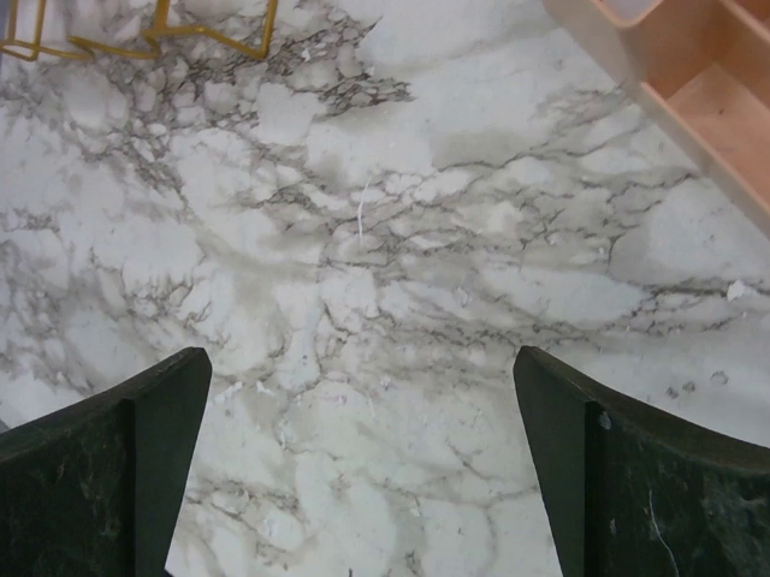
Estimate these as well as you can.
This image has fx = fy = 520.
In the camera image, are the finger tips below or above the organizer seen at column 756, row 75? Below
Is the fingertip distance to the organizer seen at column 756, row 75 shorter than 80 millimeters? No
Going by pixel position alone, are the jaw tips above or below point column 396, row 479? Above
